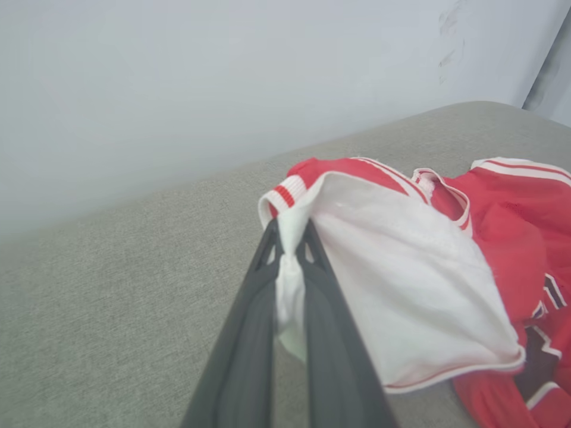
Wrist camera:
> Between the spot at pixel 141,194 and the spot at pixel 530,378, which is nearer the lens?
The spot at pixel 530,378.
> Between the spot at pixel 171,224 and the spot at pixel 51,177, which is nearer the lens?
The spot at pixel 171,224.
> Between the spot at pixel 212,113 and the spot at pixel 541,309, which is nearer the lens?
The spot at pixel 541,309.
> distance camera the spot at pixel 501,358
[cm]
About 11.3 cm.
